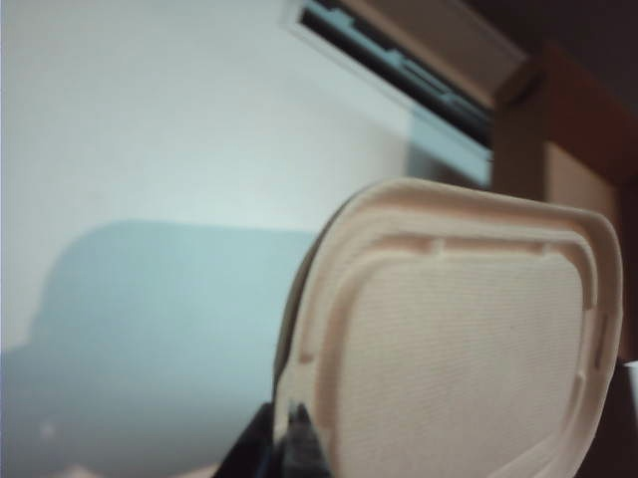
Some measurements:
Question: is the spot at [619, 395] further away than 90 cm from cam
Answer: No

